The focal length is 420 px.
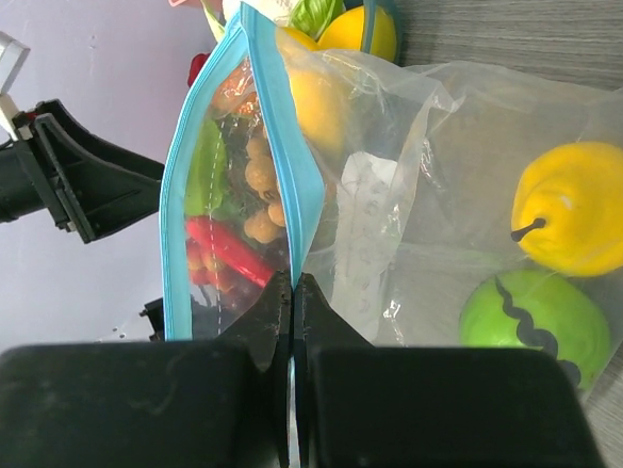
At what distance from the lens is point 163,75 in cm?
69.2

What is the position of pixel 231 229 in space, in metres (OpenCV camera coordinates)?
(-0.032, -0.002, 0.166)

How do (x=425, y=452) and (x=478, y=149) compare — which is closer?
(x=425, y=452)

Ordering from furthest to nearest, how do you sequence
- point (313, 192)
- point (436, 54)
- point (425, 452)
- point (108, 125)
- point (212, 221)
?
point (108, 125), point (436, 54), point (212, 221), point (313, 192), point (425, 452)

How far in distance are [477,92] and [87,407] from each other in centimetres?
33.7

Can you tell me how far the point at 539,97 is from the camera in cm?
28.5

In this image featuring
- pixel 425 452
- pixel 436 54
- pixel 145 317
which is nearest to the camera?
pixel 425 452

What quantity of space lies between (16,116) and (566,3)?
1.293ft

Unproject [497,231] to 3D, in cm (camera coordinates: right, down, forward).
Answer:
(13.9, -0.2, 31.3)

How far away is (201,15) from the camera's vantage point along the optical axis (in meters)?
0.688

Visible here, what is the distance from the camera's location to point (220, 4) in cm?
57.1

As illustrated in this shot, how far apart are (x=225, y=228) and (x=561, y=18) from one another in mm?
265

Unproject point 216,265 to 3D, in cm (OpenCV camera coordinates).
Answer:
(-3.8, 1.3, 16.5)

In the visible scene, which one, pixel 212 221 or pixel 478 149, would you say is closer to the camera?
pixel 212 221

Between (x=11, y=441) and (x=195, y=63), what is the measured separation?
738mm

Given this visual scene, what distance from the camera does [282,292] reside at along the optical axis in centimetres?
11.9

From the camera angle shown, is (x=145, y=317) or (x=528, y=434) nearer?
(x=528, y=434)

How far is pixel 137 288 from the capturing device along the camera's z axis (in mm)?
835

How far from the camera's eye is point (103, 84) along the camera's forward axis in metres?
0.647

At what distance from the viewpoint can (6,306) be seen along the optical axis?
27.58 inches

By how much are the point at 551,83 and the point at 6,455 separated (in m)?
0.332

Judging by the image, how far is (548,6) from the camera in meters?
0.279

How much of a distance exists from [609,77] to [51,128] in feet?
1.218
